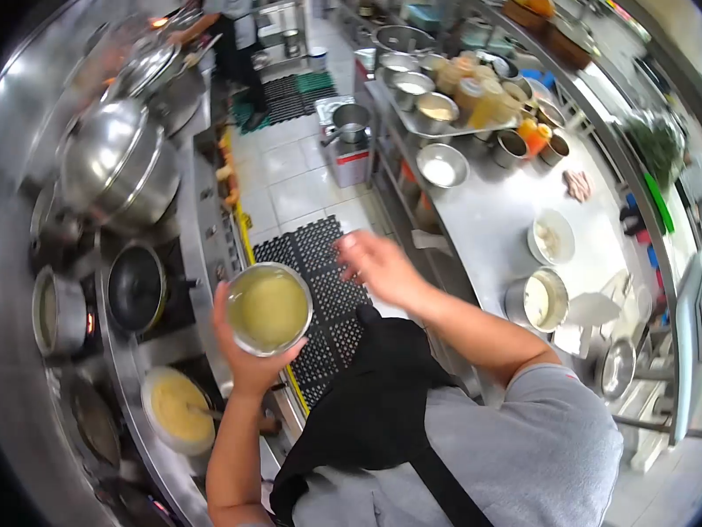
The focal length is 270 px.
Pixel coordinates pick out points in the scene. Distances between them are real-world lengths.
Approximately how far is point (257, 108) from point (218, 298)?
2.18m

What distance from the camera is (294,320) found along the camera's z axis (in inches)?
16.17

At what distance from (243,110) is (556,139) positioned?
2.24 m

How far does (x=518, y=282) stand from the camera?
2.348 ft

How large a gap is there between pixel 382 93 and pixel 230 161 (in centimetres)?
128.9

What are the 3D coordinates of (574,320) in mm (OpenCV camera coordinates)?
(758, 200, 672)

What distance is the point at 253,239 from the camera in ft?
5.40

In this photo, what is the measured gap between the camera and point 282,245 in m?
1.64

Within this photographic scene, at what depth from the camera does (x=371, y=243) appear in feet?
1.25

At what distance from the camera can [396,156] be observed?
115.4cm

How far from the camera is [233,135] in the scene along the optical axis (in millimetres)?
1732

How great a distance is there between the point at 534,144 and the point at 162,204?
133.1 centimetres

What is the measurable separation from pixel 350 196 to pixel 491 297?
1.15 m

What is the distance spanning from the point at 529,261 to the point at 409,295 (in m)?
0.60

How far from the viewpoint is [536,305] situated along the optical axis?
0.67 metres

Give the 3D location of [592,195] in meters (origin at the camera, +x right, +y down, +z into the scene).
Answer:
(1.024, -0.290, 0.772)

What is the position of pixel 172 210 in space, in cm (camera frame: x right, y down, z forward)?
(-65.3, -18.8, 81.0)

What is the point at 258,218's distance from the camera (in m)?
1.68
